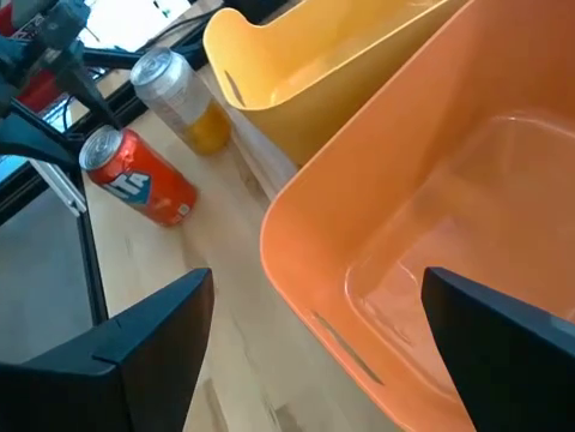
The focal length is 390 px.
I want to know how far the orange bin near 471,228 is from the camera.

Around 31.4 cm.

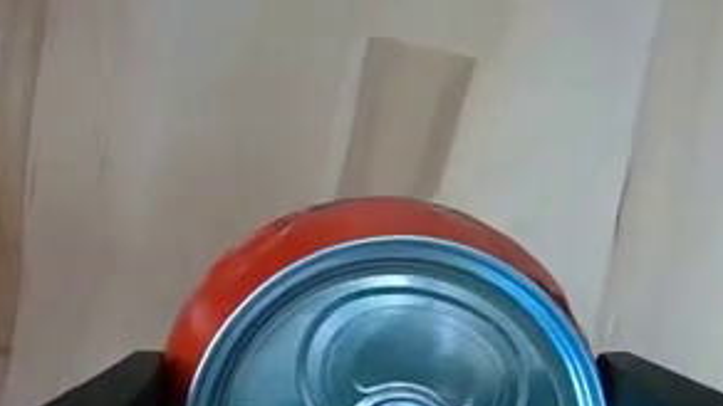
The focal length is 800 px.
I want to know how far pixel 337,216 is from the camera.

Around 9.5 cm.

